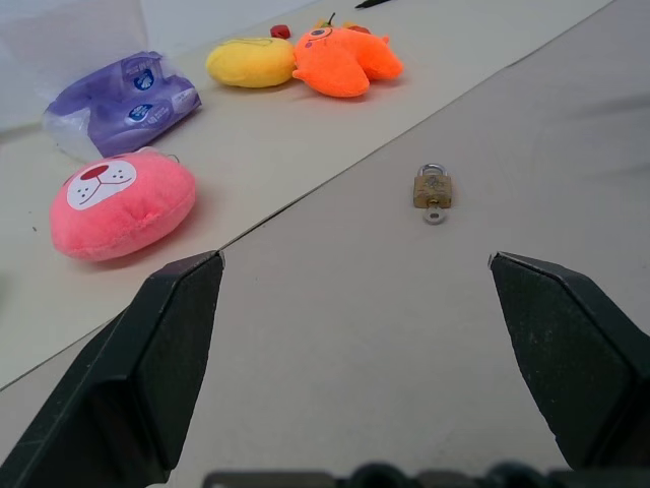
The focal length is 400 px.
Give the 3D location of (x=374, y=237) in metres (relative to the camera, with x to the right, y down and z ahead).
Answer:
(0.031, -0.004, 0.248)

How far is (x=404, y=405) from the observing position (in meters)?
0.17

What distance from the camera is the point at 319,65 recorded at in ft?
1.24

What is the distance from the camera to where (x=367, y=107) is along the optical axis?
36.9cm

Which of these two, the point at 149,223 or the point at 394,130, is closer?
the point at 149,223

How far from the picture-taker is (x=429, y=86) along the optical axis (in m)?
0.38

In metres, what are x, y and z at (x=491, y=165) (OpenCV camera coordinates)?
(0.118, -0.056, 0.281)

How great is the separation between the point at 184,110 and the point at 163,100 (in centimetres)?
2.2

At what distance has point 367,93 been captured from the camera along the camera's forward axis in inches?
15.40

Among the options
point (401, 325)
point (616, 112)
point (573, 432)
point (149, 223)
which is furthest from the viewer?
point (616, 112)

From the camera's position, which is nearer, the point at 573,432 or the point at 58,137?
the point at 573,432

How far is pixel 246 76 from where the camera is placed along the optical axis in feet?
1.36

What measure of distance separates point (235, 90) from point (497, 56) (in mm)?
282

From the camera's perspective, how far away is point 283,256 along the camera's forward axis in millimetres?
248

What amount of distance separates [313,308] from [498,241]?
0.371 feet

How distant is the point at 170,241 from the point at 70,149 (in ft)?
0.62

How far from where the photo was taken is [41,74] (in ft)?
1.11

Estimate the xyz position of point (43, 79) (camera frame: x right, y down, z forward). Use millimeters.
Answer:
(-242, -142, 341)

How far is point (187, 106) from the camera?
0.40 m

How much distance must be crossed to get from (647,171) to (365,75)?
238mm

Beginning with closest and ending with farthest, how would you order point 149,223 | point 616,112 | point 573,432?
point 573,432
point 149,223
point 616,112

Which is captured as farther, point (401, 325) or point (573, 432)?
point (401, 325)

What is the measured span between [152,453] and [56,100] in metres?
0.39
